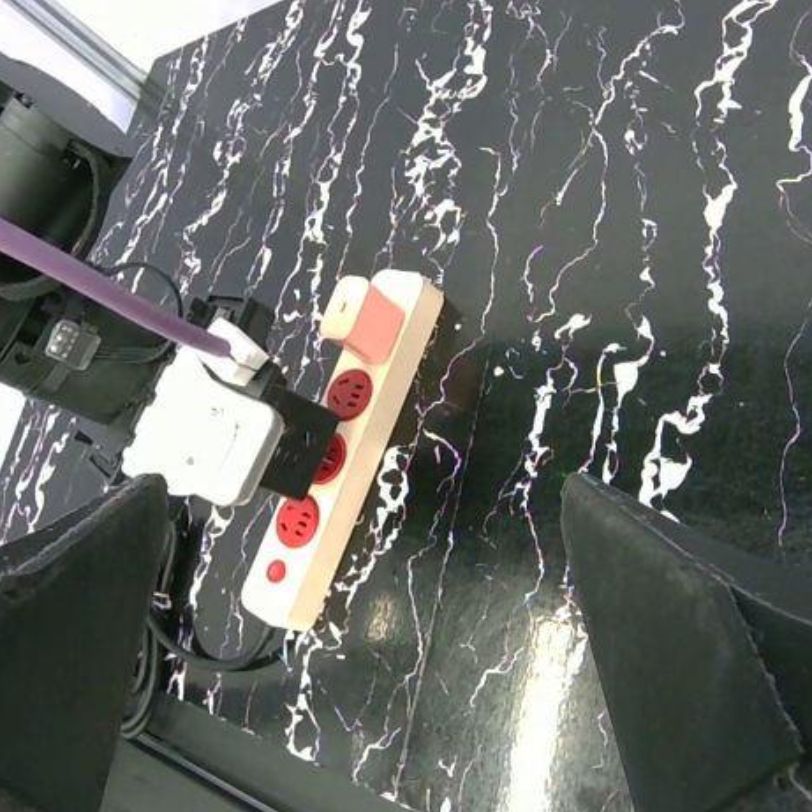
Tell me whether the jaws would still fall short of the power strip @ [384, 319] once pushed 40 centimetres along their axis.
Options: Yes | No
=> No
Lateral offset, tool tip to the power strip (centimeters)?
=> Right 1.2 centimetres.
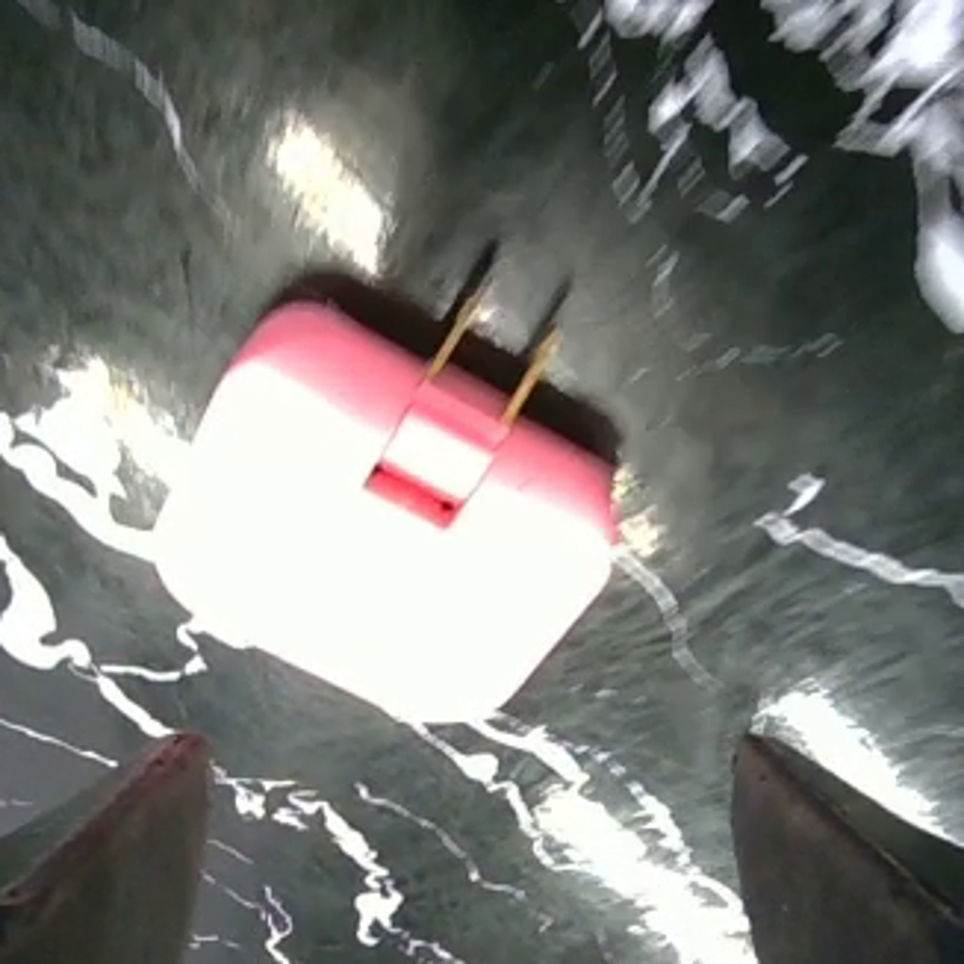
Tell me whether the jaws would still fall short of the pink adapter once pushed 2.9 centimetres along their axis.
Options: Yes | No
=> Yes
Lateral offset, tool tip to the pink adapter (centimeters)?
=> Left 1.4 centimetres.
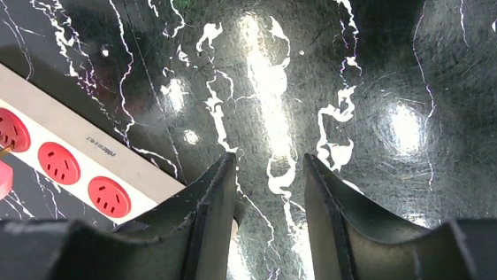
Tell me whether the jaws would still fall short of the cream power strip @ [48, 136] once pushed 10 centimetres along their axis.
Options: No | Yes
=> No
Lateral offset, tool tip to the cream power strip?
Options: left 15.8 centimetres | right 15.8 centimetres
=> left 15.8 centimetres
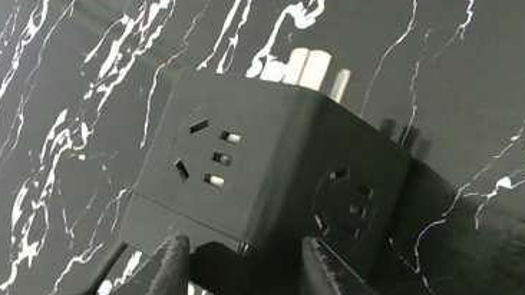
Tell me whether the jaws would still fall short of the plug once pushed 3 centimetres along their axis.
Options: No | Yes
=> No
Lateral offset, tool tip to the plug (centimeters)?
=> Right 0.4 centimetres.
